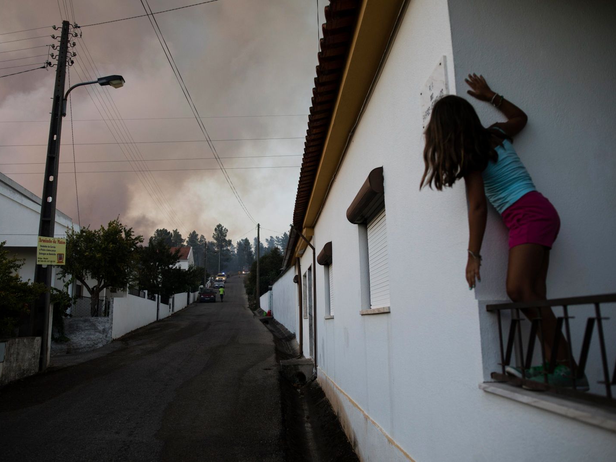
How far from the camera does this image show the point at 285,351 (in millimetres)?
13857

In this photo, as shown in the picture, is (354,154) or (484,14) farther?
(354,154)

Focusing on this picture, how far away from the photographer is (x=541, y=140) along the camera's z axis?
255 cm

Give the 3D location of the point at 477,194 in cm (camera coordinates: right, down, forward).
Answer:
(87, -19, 225)

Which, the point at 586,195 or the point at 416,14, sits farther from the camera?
the point at 416,14

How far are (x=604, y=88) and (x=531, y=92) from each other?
1.72 ft

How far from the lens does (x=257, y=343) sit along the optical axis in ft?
45.2

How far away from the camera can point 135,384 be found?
8.02 m

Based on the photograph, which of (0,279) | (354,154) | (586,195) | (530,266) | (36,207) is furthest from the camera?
(36,207)

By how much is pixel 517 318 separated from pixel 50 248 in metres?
10.1

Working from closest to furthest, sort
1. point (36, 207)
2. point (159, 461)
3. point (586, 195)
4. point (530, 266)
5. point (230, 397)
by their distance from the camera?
point (530, 266)
point (586, 195)
point (159, 461)
point (230, 397)
point (36, 207)

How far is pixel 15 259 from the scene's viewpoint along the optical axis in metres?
9.15

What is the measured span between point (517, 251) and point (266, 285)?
4721 centimetres

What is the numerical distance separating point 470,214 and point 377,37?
7.16ft

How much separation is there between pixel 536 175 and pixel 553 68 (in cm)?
75

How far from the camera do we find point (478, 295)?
7.47 feet

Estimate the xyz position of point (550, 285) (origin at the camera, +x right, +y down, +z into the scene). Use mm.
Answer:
(1311, 298, 2377)

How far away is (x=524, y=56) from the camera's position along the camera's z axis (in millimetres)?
2678

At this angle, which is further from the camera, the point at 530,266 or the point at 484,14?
the point at 484,14

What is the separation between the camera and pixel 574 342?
2.31 m

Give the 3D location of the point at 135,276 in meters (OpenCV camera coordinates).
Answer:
(-7.57, 1.98, 18.66)

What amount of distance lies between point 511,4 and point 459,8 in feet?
1.26

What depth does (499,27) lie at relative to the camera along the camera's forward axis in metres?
2.67
